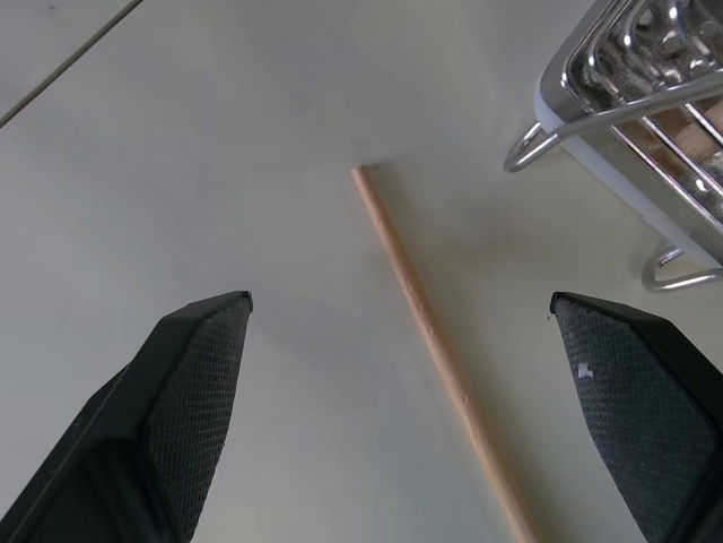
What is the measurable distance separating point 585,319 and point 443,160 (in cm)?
6.6

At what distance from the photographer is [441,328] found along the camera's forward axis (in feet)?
0.45

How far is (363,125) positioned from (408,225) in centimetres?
3.3

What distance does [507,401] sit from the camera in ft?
0.45

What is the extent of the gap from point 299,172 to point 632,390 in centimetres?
9.9

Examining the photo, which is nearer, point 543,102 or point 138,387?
point 138,387

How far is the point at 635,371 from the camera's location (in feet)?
0.24

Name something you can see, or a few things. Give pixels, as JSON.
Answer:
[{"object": "wire basket", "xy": [634, 79]}]

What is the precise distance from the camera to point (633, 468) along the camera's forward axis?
7.3 cm

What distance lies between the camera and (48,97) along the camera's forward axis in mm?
129

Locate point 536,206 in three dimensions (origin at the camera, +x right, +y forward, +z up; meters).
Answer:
(0.053, 0.135, 0.020)

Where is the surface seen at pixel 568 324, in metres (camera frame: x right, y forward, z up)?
(0.045, 0.096, -0.011)

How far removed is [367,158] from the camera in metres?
0.13

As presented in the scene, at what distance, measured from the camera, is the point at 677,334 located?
0.07 metres

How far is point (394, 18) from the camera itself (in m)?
0.13

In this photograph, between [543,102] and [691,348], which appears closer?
[691,348]
